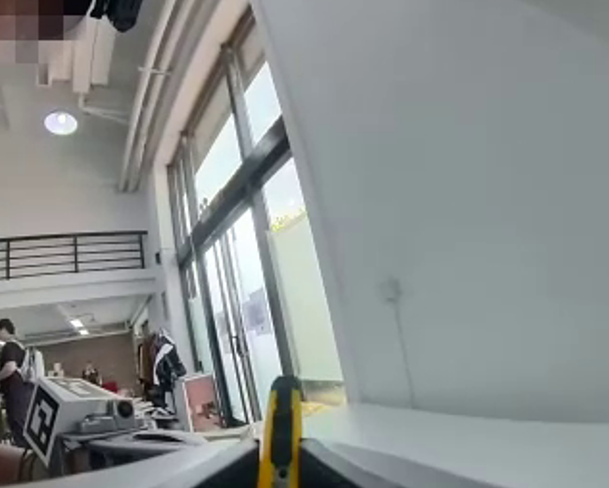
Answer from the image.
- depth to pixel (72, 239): 4.3 m
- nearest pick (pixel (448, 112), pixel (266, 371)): pixel (448, 112)
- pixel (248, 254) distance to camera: 2.7 m
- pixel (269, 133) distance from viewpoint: 2.3 m
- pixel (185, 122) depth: 4.0 m
